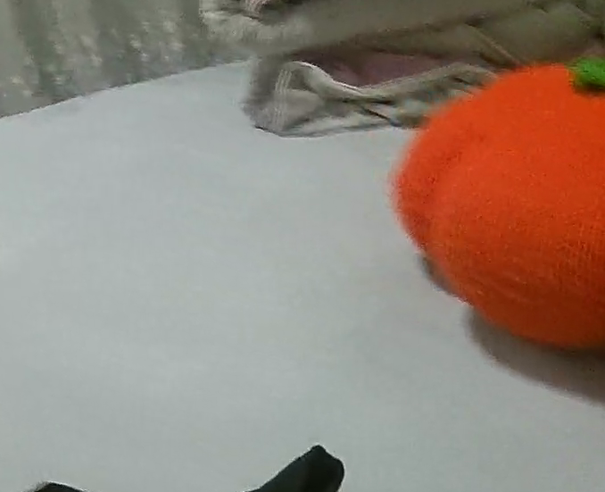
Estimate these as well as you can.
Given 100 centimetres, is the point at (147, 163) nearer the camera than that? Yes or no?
Yes
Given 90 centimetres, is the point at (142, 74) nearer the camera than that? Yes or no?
No
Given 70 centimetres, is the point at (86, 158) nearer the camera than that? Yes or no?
No
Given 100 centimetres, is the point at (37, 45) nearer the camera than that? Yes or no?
No
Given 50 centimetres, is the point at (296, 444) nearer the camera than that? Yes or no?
Yes
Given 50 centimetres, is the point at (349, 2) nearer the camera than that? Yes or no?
No
